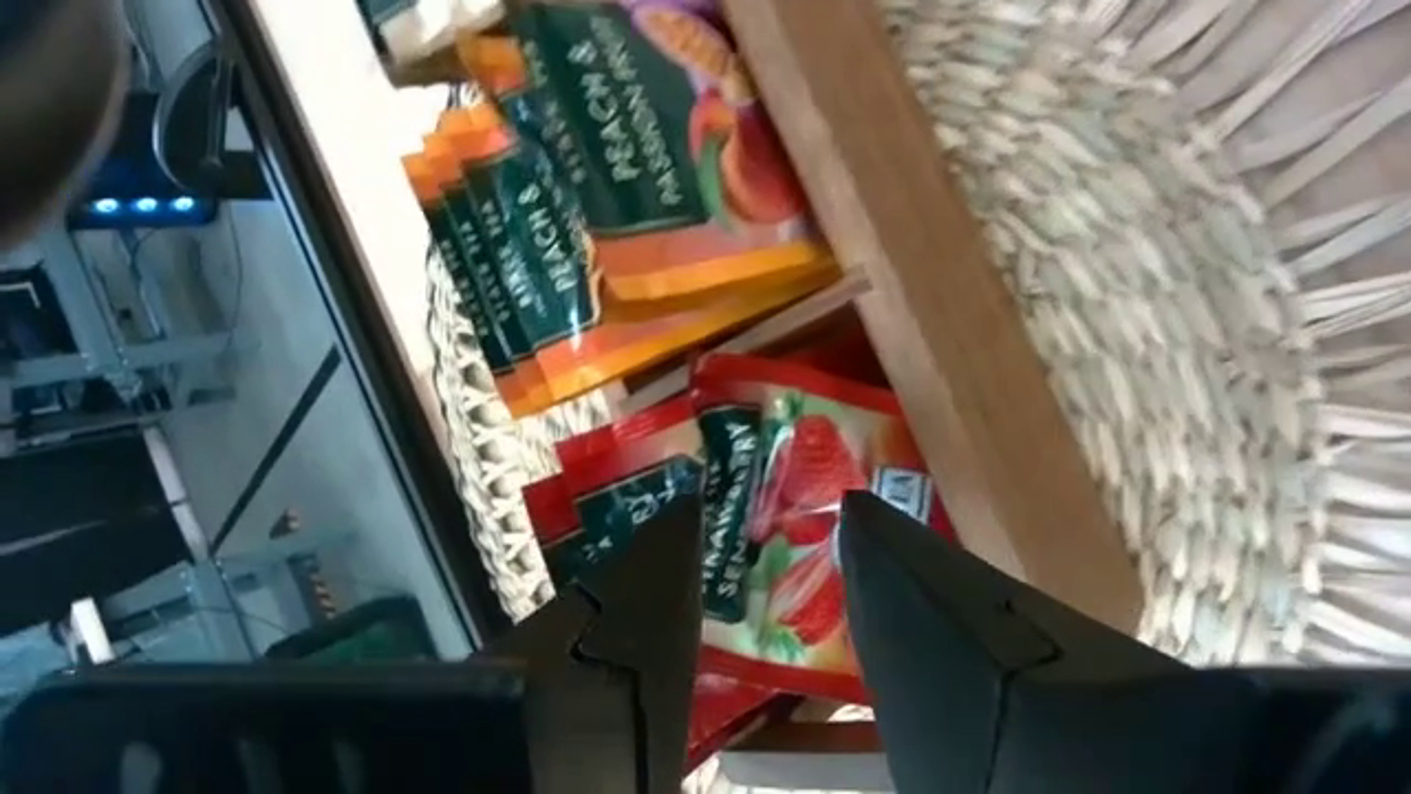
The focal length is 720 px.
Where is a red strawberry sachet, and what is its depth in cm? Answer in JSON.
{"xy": [834, 448], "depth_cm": 13.7}
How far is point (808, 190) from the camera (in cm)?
12.2
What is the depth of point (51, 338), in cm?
254.0
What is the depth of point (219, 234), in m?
2.721
